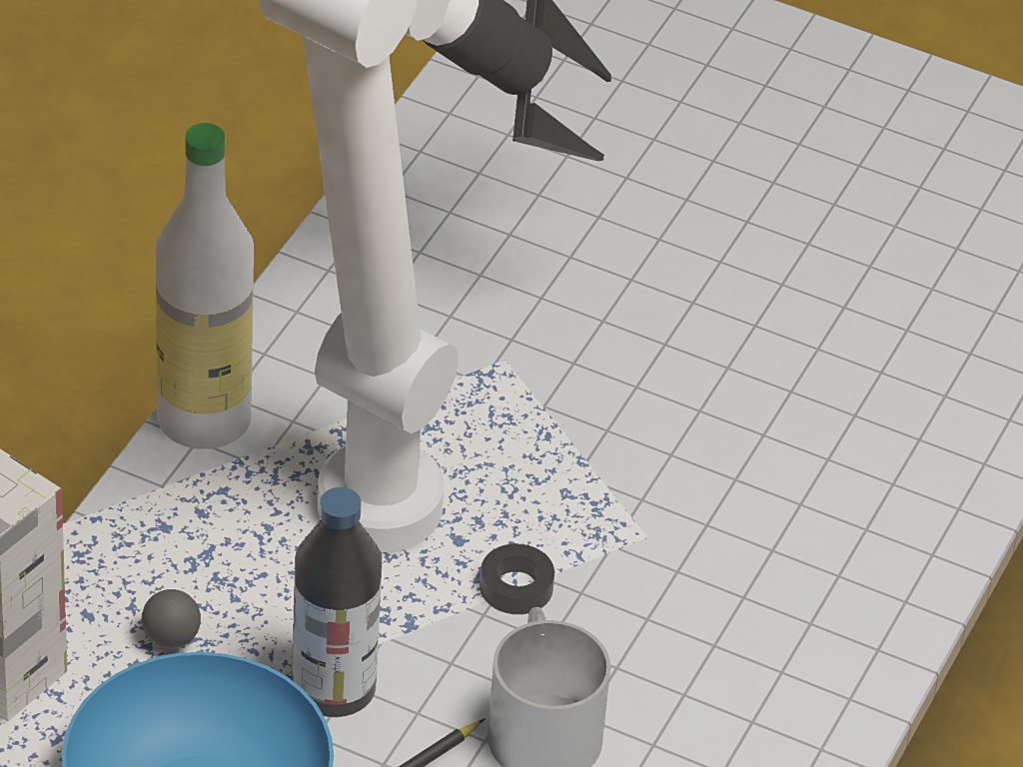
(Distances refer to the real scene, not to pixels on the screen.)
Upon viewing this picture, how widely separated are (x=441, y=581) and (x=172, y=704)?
252 millimetres

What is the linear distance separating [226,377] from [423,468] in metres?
0.17

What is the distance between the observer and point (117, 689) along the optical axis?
310.7 centimetres

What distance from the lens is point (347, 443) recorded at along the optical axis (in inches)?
127.85

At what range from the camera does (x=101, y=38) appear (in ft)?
15.35

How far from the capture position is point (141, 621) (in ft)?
10.54

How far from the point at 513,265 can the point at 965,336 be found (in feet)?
1.25

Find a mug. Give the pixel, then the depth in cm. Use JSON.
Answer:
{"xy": [548, 695], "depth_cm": 317.7}

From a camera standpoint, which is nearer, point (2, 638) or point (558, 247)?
point (2, 638)

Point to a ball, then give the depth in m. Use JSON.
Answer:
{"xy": [171, 618], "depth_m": 3.163}

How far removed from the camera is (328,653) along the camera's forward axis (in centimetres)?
310.4

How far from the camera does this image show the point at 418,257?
3.52 meters

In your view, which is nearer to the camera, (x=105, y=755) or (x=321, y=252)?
(x=105, y=755)

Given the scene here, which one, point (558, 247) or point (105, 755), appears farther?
point (558, 247)

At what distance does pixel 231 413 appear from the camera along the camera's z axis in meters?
3.33

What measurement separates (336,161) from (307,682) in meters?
0.42

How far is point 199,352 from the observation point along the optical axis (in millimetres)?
3269

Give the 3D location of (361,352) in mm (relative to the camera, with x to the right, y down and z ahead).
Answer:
(-113, -24, 3141)

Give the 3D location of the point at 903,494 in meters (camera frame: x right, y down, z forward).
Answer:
(0.314, 0.089, 3.352)
